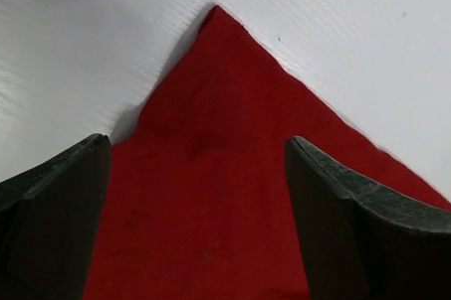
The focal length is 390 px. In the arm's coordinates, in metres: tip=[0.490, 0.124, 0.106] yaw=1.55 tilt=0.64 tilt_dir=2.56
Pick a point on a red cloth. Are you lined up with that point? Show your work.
Red cloth: pixel (197, 245)
Going straight down, the gripper lands at: (147, 74)
Error right in the image ≈ 0.028 m
Error up in the image ≈ -0.134 m
Image right, in the arm's axes = (cos(yaw), sin(yaw)) = (cos(1.55), sin(1.55)) = (0.021, 1.000)
Image up, in the arm's axes = (-sin(yaw), cos(yaw)) = (-1.000, 0.021)
Move = error right × image right + error up × image up = 0.028 × (0.021, 1.000) + (-0.134) × (-1.000, 0.021) = (0.135, 0.025) m
Goal = tip + move = (0.490, 0.124) + (0.135, 0.025) = (0.625, 0.149) m
Distance to move = √(0.135² + 0.025²) = 0.137 m
Lined up (within 0.02 m)? 0.137 ≥ 0.02, so no
